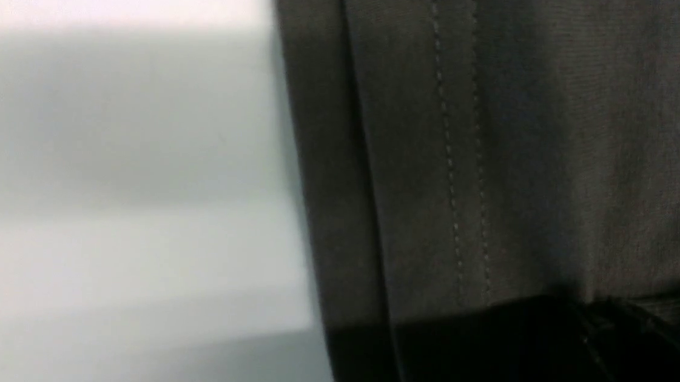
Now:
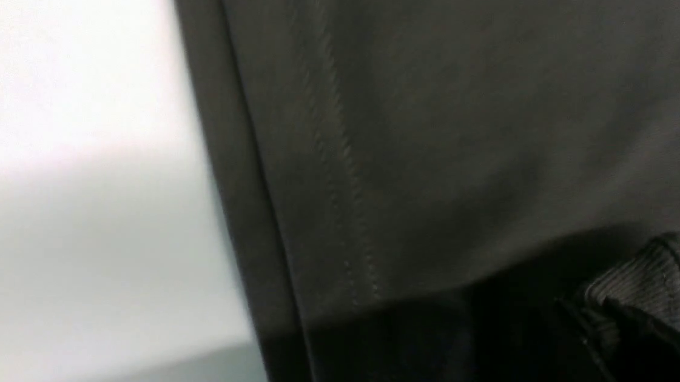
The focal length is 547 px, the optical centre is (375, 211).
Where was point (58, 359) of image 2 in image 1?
[9, 332]
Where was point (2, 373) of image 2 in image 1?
out of view
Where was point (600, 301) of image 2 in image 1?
moved
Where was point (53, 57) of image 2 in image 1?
out of view
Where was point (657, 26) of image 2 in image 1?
out of view
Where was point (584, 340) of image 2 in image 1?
on the gripper
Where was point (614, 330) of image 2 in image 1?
on the gripper
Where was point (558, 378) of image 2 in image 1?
on the gripper
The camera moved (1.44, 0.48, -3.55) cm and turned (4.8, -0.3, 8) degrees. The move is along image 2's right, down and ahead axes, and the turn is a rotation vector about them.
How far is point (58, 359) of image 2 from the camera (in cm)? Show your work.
Match in image 1: (9, 332)
Lens distortion: small
Corrected for the turn = (9, 332) rotated by (-4.8, 0.3, -8) degrees = (28, 432)
Shift in y = 432 - 359 = 73 px
Pixels from centre = 432 - 211 = 221 px
Depth = (focal length * move down - pixels from centre * move ahead) / shift = (547 * 0.48 - 221 * (-3.55)) / 73 = (262.56 - (-784.55)) / 73 = 1047.11 / 73 = 14.3 cm
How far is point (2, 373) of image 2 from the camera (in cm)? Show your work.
Match in image 1: out of view, so can't triangulate
Estimated depth ~ 14.2 cm
